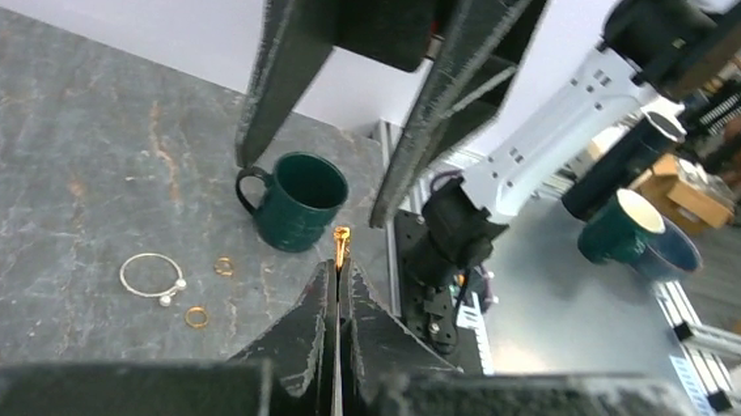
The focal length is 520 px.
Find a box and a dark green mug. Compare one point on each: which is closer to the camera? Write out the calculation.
Box: pixel (698, 208), depth ≈ 277.3 cm
Dark green mug: pixel (305, 189), depth ≈ 61.2 cm
Comparison: 61.2 < 277.3
Closer: dark green mug
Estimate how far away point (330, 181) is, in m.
0.602
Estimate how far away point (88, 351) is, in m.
0.436
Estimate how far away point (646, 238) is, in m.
0.771
